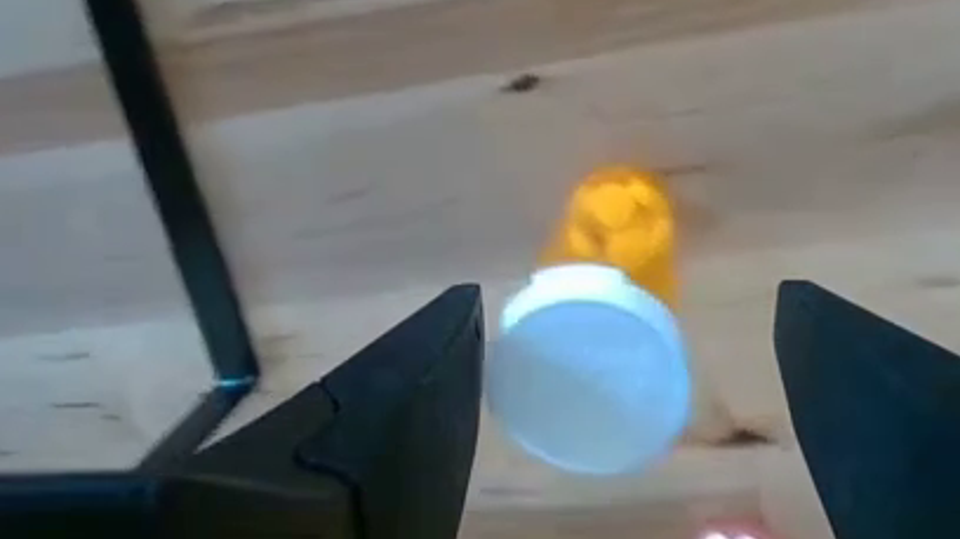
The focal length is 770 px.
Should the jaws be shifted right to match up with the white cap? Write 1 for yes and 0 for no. 0
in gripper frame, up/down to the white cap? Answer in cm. The white cap is 1.2 cm down.
